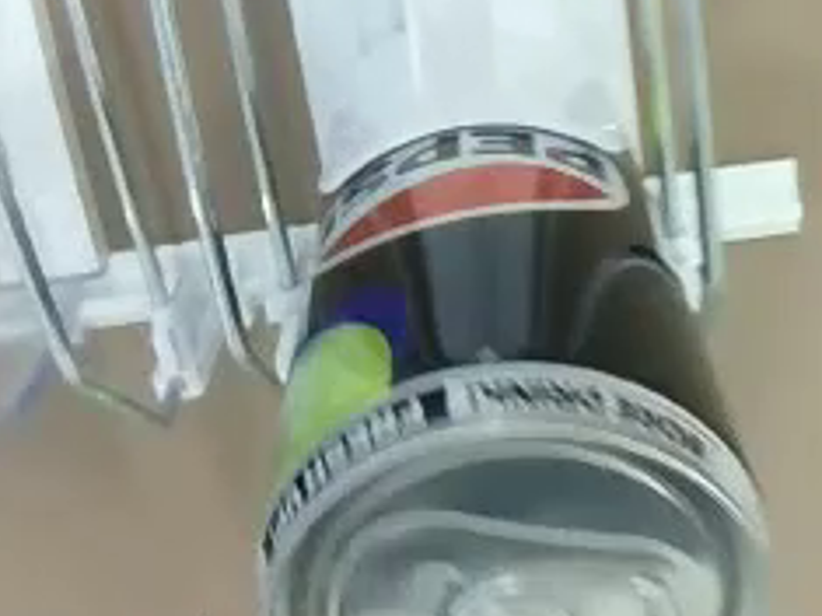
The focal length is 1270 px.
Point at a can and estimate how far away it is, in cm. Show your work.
Position in the image: (512, 540)
Endpoints: (281, 462), (743, 462)
Apparent size = 743 - 281 = 462 px
True size ≈ 4.7 cm
Depth = focal length · true size / apparent size = 1270 · 4.7 / 462 = 12.9 cm
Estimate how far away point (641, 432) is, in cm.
12.0
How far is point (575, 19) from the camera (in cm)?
24.6
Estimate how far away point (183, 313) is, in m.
0.270
